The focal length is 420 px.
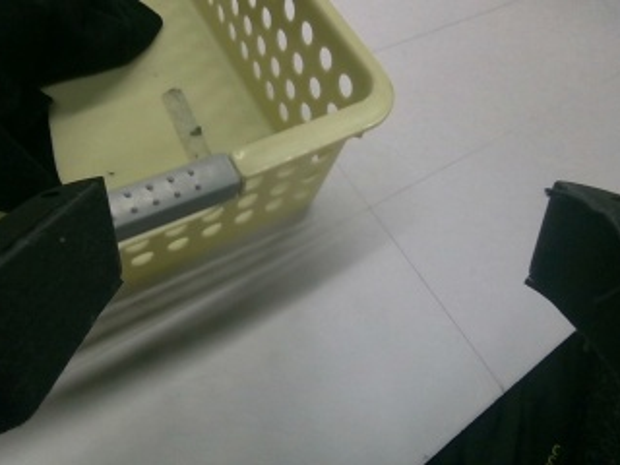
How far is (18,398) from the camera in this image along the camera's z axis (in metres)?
0.059

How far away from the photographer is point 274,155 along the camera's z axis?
123 mm

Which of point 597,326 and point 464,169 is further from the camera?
point 464,169

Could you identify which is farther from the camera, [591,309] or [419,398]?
[419,398]

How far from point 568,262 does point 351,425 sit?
0.122 metres

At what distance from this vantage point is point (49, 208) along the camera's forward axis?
0.222 feet

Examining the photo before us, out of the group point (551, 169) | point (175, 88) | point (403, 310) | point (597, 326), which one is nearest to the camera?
point (597, 326)

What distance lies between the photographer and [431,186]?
23.5cm

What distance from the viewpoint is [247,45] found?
217 millimetres

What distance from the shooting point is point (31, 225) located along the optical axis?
0.063 m

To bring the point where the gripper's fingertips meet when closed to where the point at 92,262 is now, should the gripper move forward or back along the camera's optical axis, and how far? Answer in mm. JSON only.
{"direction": "back", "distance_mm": 33}

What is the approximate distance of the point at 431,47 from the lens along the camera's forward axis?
28.6 centimetres

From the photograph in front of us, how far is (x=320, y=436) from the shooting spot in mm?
168

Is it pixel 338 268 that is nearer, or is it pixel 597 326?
pixel 597 326

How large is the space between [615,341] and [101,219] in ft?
0.306

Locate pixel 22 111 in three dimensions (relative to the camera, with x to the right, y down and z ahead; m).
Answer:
(-0.124, -0.052, 0.176)

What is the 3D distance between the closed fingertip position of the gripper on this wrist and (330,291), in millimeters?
94

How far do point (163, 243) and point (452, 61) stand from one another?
0.231 meters

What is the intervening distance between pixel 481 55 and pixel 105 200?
0.957 feet

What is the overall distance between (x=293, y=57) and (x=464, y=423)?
0.577 feet

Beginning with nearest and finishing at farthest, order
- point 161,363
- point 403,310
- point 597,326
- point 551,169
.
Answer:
point 597,326 → point 161,363 → point 403,310 → point 551,169

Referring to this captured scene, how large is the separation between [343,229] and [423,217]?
45 mm

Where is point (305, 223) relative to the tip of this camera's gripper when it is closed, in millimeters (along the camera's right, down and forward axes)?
(-4, 0, 100)

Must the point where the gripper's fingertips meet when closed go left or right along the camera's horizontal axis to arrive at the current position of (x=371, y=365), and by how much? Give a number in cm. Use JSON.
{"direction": "right", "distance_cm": 2.5}

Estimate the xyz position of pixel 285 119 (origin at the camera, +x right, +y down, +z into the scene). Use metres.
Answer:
(-0.012, -0.057, 0.210)

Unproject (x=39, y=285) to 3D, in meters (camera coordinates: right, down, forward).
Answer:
(-0.041, 0.008, 0.062)

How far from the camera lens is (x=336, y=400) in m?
0.176
